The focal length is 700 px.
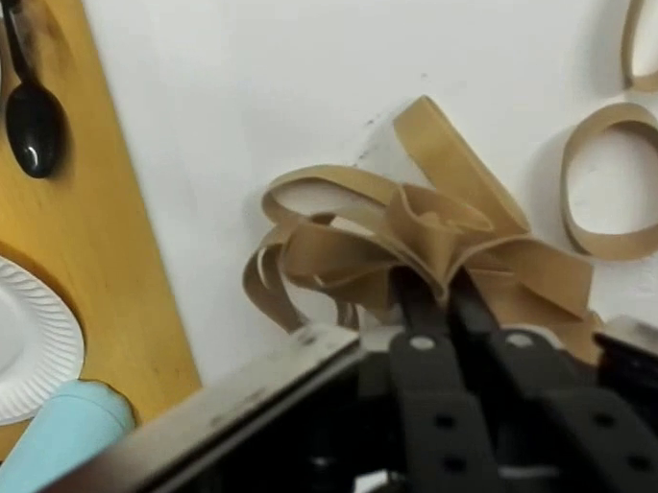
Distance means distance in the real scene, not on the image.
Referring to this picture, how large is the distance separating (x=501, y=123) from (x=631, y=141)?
39 millimetres

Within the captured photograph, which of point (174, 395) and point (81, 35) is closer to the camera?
point (81, 35)

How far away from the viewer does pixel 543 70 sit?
0.687 ft

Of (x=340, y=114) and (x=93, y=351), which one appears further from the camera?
(x=93, y=351)

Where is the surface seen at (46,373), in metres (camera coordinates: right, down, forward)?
(-0.218, 0.098, 0.539)

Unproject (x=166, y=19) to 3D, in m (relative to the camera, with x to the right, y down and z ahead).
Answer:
(-0.051, -0.071, 0.218)

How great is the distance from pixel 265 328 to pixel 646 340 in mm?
165

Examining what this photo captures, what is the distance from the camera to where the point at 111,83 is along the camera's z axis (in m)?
0.229

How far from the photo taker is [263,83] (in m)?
0.224

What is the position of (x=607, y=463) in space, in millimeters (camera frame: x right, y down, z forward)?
(35, 27, 89)

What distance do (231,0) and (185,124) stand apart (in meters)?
0.044

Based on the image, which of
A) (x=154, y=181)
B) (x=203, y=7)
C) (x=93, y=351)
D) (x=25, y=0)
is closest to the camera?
(x=203, y=7)

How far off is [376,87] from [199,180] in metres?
0.069

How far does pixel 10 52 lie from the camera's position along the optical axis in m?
0.407

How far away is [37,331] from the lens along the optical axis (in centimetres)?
51.4

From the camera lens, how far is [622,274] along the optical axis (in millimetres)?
237

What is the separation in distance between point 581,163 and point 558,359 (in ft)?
0.380

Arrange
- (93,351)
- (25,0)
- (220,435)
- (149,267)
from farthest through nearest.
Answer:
1. (93,351)
2. (149,267)
3. (25,0)
4. (220,435)

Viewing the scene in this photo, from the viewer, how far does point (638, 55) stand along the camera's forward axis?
7.98 inches

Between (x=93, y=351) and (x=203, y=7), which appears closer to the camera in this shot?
(x=203, y=7)

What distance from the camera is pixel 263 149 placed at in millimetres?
235

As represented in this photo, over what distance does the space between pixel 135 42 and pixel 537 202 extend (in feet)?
0.455

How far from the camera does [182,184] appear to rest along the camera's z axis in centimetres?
24.4
